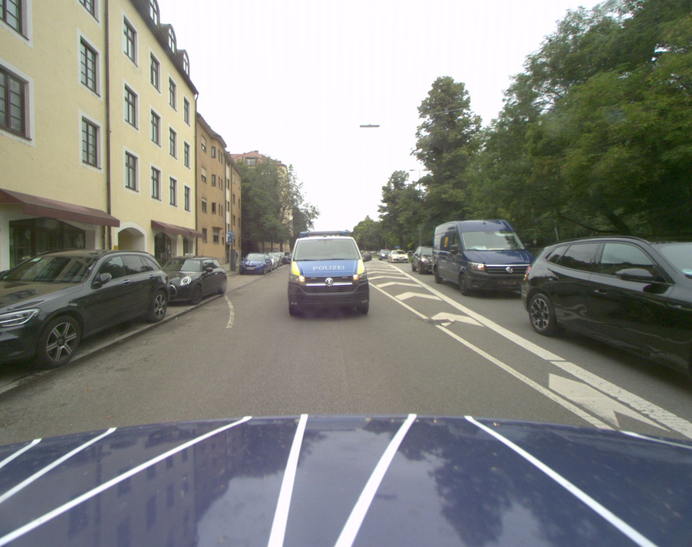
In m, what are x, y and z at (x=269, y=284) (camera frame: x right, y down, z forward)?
(-3.92, 0.56, 15.77)

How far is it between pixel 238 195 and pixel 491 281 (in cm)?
3913

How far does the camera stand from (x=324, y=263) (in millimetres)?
7471

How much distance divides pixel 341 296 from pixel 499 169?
1976 centimetres

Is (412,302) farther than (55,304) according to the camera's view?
Yes

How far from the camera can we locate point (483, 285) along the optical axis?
9961mm

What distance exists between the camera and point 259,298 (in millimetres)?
11176

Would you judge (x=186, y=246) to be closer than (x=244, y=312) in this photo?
No

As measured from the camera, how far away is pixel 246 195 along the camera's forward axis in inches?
2140

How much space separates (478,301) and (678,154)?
6546 millimetres

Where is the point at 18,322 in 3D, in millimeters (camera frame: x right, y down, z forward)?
(-4120, 623, 3562)

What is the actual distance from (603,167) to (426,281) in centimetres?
769

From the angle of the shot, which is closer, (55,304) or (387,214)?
(55,304)

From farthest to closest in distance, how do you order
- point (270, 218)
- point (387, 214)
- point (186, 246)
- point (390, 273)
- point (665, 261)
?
point (387, 214) > point (270, 218) > point (186, 246) > point (390, 273) > point (665, 261)

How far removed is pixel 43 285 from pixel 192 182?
21.0 meters

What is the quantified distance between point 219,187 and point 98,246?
1939 cm

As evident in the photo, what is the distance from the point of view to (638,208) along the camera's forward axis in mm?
22500

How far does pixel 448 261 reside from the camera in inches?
487

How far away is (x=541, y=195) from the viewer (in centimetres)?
2132

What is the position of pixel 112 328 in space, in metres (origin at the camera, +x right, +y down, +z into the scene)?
(-4.16, 0.98, 5.27)

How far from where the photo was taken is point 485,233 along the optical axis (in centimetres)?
1130

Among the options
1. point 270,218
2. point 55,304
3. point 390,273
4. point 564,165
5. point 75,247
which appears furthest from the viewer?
point 270,218

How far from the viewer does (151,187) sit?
56.2 ft
